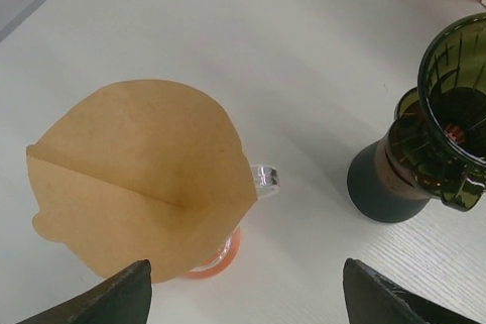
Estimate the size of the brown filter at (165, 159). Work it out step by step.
Actual span ≈ 10.8 cm
Edges: (68, 246), (223, 109)
Apparent span = √((223 - 68)² + (246 - 109)²) = 207 px
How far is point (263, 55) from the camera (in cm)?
46.5
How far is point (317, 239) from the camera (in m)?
0.42
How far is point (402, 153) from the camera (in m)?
0.29
